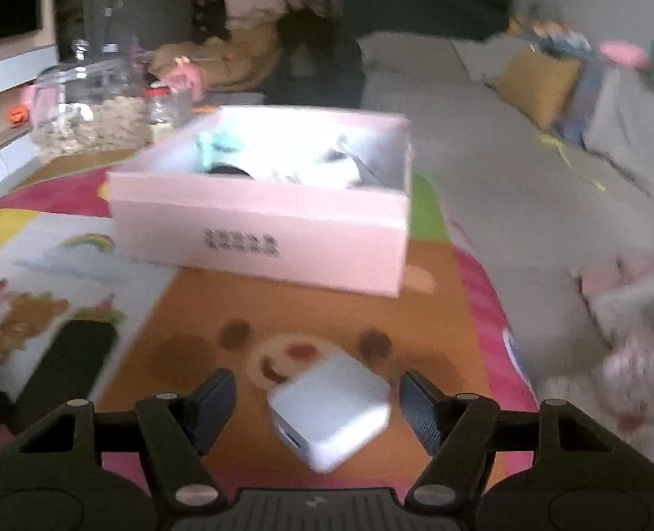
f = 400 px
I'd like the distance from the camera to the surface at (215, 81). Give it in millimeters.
1879mm
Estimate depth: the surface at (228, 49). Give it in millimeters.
2117mm
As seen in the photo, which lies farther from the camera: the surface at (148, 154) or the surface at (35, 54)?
The surface at (35, 54)
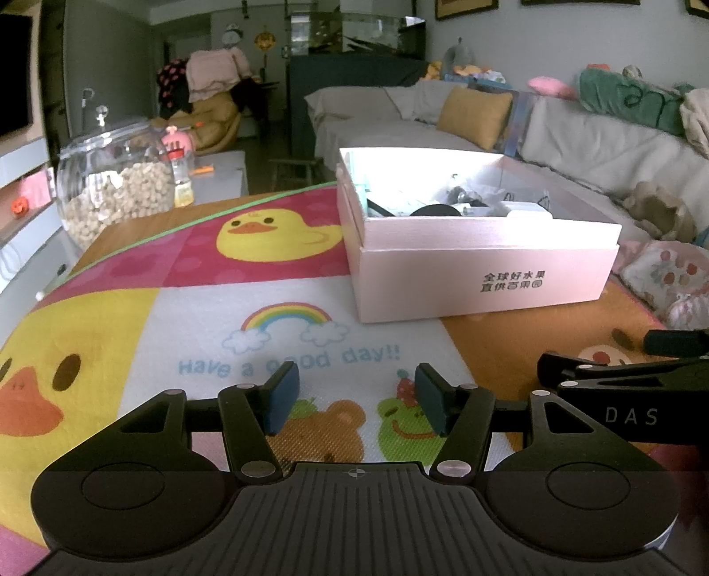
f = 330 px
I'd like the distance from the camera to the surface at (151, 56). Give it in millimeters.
2771mm
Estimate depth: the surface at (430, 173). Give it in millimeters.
341mm
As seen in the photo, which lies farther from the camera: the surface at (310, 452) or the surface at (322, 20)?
The surface at (322, 20)
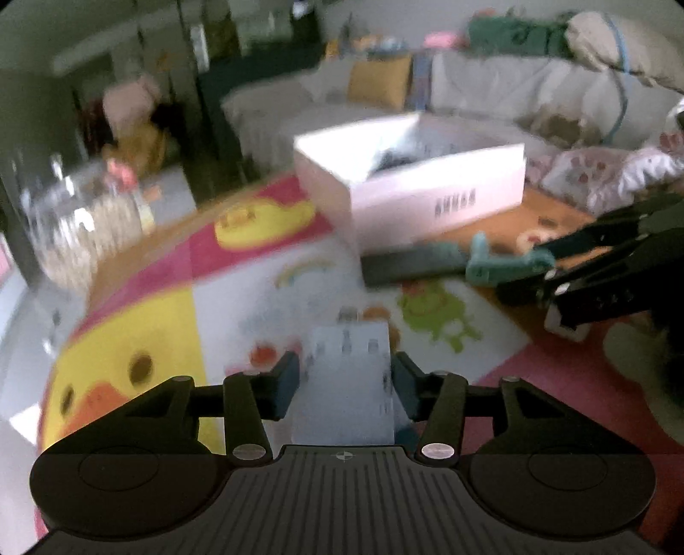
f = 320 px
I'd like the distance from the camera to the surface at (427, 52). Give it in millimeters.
1047mm
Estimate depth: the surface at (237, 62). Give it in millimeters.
1727mm
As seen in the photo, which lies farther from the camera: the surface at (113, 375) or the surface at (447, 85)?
The surface at (447, 85)
